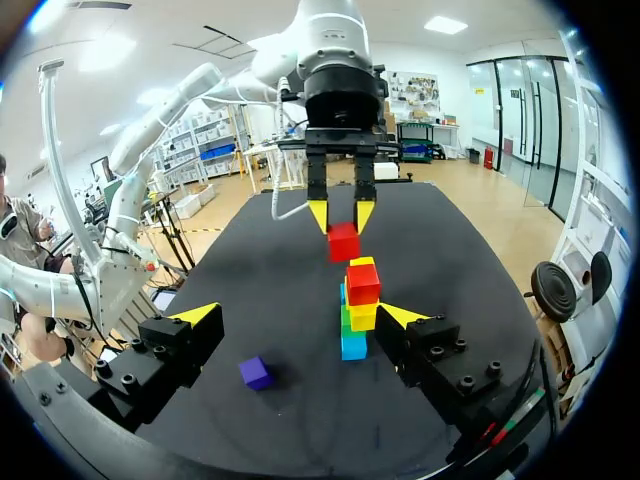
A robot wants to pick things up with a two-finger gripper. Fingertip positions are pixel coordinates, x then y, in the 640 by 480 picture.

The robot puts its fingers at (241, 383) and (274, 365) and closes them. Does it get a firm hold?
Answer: Yes

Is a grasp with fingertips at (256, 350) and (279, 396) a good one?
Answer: Yes

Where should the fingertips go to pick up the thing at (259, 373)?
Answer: [[241, 383], [277, 367]]

